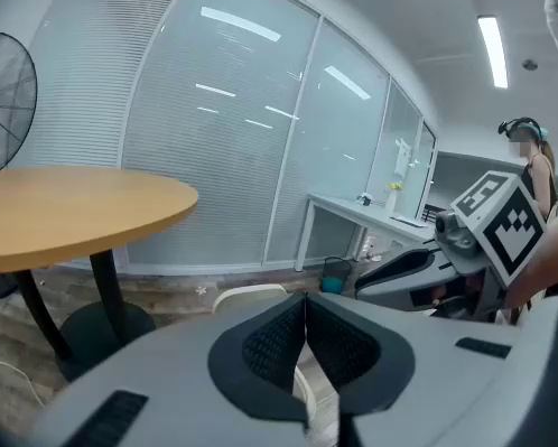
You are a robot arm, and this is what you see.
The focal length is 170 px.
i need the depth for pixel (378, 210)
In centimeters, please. 137.6 cm
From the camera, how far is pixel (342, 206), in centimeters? 108.9 cm
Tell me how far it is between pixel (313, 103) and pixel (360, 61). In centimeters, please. 83.1 cm
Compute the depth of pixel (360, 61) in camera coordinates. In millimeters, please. 1142 mm
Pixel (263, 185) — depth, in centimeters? 127.5 cm
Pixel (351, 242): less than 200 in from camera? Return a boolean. True
